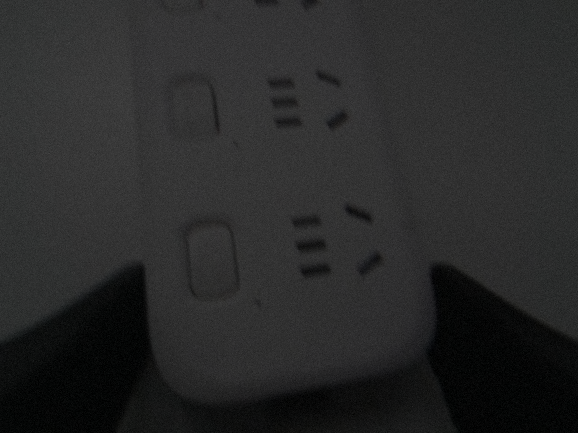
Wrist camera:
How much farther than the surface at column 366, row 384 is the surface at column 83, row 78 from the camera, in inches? Roughly 0.9 in.
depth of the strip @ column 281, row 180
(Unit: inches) Roughly 4.2 in.
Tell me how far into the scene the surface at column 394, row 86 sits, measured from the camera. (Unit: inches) 6.4 in.
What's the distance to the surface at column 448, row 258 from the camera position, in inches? It's 5.6 in away.
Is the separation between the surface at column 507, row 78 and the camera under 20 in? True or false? True
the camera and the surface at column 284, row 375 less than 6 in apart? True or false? True
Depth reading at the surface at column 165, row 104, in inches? The camera is 4.3 in from the surface at column 165, row 104.
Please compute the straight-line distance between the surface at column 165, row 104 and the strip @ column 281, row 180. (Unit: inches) roughly 1.3 in
